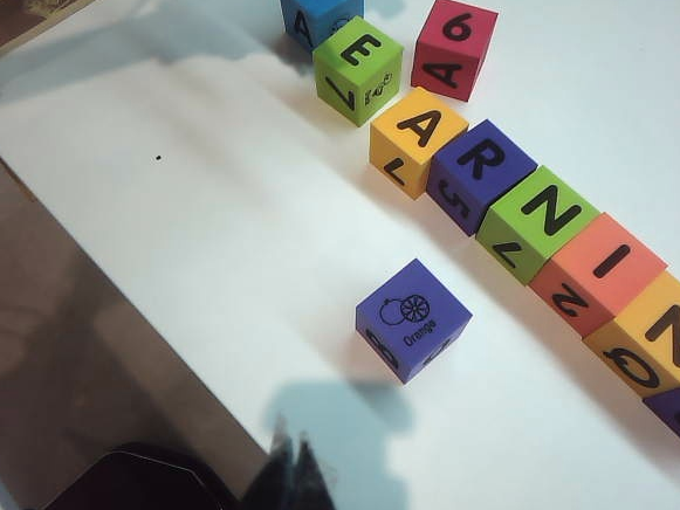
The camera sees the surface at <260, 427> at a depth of 0.351 meters.
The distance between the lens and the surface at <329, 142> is 0.435 meters.
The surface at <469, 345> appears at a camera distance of 0.365 meters.
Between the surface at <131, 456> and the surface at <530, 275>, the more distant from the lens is the surface at <131, 456>.
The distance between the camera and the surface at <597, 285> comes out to 0.324 meters.
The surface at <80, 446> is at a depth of 1.072 meters.
